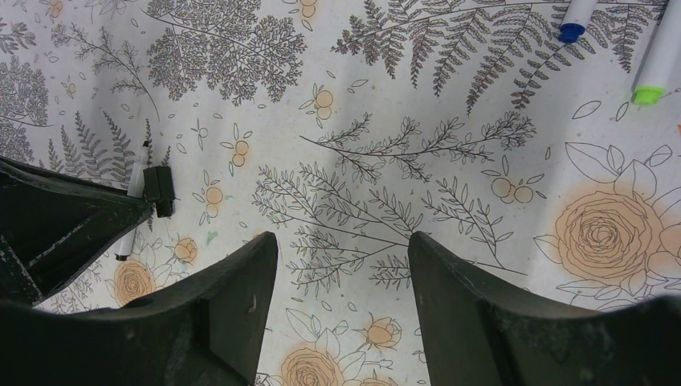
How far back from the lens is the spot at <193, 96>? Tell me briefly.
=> About 22.7 cm from the camera.
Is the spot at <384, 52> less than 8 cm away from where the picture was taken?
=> No
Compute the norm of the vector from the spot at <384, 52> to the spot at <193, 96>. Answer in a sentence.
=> I'd say 12.7 cm.
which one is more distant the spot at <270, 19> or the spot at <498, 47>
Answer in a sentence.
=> I think the spot at <270, 19>.
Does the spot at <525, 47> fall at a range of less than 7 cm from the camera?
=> No
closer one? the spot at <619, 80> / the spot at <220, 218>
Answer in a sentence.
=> Pretty sure it's the spot at <619, 80>.
